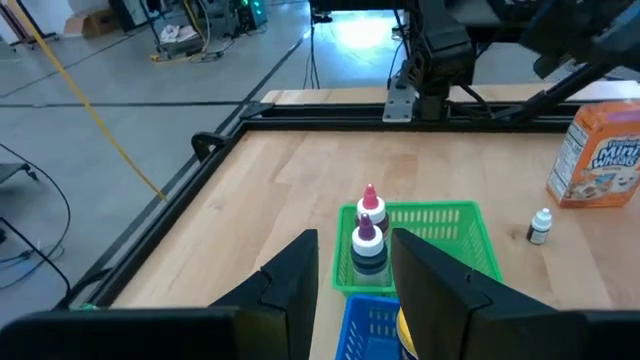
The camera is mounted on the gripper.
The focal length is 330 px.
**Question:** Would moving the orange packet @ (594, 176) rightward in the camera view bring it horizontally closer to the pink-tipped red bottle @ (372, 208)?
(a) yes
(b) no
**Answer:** b

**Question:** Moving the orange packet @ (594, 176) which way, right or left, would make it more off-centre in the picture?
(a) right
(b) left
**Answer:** a

